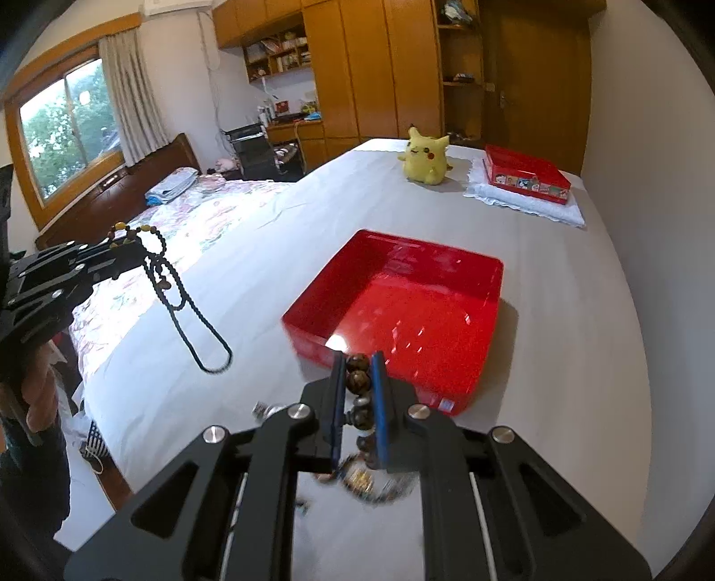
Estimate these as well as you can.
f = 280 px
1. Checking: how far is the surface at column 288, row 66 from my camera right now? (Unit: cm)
Roughly 219.1 cm
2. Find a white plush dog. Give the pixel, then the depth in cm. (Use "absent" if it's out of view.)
absent
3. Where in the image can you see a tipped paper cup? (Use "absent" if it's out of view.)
absent
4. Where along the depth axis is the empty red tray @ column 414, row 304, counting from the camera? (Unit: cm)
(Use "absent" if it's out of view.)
Roughly 42.1 cm
